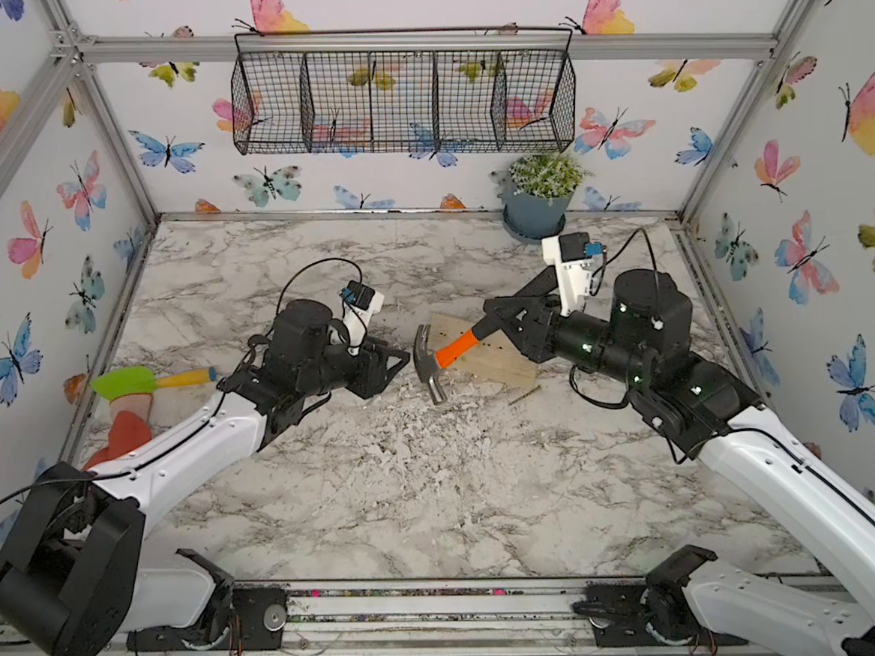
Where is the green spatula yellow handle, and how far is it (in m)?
(118, 383), 0.991 m
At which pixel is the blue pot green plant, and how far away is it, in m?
(536, 189), 1.098 m
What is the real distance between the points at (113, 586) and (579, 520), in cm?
65.1
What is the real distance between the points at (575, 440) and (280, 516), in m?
0.480
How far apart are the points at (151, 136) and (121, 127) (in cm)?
5.4
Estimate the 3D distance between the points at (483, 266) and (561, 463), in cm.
41.3
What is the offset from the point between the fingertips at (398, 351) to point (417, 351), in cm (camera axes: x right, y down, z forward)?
2.5, -0.8, -5.3
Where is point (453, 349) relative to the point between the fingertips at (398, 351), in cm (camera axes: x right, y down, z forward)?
7.2, -1.5, -9.4
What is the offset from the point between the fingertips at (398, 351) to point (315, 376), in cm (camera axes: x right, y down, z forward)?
-10.5, 1.2, -13.3
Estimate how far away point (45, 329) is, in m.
0.897
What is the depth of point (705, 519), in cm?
83.8
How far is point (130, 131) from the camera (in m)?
1.109
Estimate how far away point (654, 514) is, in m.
0.846
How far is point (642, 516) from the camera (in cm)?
84.3
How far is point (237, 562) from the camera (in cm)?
80.6
